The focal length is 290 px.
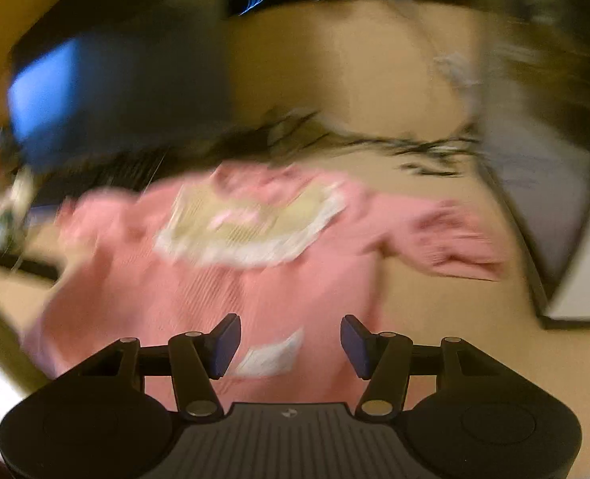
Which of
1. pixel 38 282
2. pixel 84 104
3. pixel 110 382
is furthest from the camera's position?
pixel 84 104

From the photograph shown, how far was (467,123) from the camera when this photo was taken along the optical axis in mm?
445

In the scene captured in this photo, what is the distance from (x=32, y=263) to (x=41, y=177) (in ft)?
1.160

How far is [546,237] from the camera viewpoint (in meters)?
0.196

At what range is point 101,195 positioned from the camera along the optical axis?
416mm

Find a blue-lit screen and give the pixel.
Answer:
(42, 95)

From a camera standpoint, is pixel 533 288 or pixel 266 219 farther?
pixel 266 219

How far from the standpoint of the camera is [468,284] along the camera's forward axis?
236mm

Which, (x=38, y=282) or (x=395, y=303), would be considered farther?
(x=38, y=282)

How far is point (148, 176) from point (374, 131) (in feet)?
1.371

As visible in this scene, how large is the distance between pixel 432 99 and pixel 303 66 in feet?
0.800

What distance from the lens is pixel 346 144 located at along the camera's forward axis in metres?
0.518

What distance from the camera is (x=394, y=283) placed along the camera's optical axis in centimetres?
24.1

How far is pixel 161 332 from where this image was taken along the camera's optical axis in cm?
21.2

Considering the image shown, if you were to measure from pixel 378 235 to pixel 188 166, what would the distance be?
0.386 m

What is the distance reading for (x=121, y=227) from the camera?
13.13 inches

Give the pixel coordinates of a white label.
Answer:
(270, 354)

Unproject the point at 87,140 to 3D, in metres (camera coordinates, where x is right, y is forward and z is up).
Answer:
(-0.420, 0.476, 0.206)

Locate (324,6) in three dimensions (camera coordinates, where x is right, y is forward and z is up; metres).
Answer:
(0.054, 0.413, 0.418)
